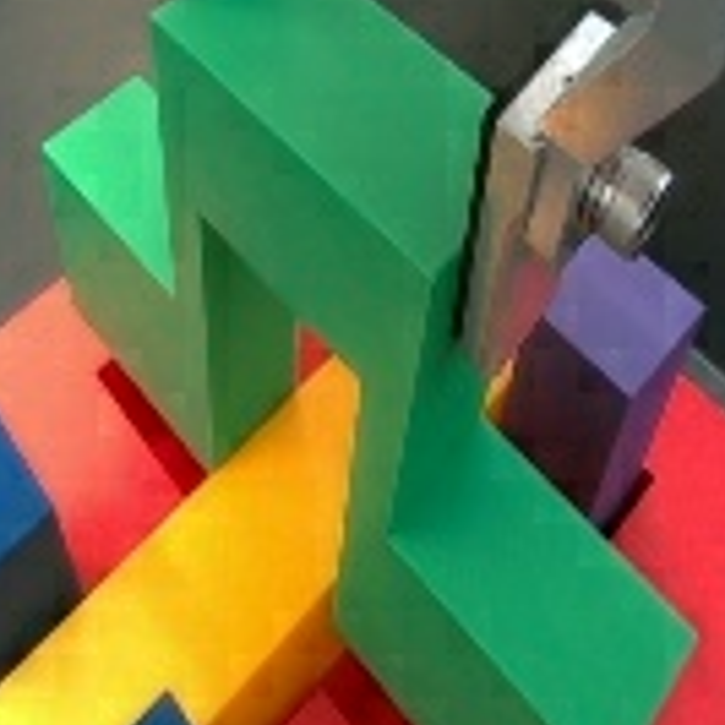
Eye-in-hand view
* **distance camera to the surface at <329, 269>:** 14.0cm
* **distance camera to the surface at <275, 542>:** 20.3cm
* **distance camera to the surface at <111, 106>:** 21.7cm
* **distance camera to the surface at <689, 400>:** 26.1cm
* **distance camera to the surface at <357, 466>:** 16.3cm
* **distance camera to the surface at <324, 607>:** 20.4cm
